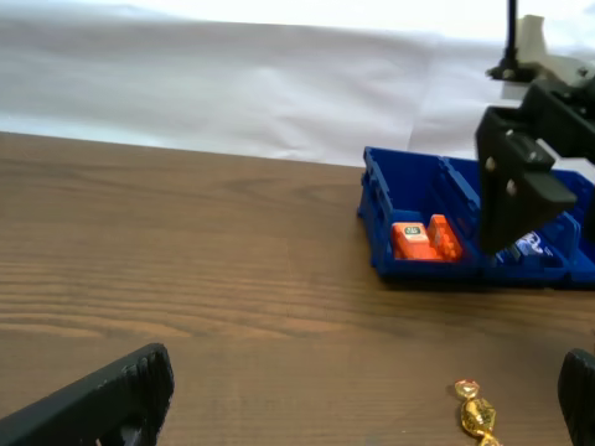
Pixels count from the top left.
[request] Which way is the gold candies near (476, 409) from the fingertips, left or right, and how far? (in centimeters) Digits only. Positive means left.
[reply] -7.5
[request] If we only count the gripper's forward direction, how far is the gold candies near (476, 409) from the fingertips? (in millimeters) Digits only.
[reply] 126
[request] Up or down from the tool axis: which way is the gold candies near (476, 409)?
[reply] down
